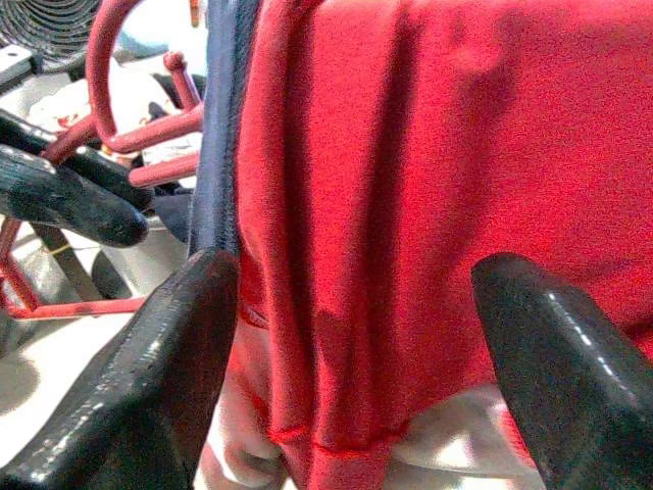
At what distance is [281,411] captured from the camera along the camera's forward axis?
0.14m

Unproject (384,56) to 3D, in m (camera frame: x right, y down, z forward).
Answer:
(0.014, -0.046, 0.101)

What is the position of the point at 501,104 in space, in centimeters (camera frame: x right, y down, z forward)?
(4.4, -3.4, 10.2)

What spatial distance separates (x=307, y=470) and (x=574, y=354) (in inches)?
5.09

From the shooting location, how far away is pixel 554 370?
0.220 ft

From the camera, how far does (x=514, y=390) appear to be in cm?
8.2

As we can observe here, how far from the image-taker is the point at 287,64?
0.11m

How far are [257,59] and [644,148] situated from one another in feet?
0.33

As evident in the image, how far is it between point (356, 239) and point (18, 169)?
131 millimetres

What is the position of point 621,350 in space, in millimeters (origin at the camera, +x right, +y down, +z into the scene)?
(44, 16, 61)

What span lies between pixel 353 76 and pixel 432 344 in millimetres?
82

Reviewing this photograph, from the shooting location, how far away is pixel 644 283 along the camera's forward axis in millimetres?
101

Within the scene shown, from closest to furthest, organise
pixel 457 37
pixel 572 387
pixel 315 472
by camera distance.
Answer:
pixel 572 387, pixel 457 37, pixel 315 472

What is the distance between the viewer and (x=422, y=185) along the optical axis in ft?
0.35

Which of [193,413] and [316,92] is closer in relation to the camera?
[193,413]

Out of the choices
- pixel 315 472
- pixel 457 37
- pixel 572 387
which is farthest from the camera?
pixel 315 472

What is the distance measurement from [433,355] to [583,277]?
0.161ft

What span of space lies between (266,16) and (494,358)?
10.1cm

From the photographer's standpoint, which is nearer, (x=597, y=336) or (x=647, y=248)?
(x=597, y=336)

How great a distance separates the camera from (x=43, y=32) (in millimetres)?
662

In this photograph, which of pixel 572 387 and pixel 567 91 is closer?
pixel 572 387

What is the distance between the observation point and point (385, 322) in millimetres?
126

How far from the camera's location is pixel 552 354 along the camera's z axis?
67 millimetres
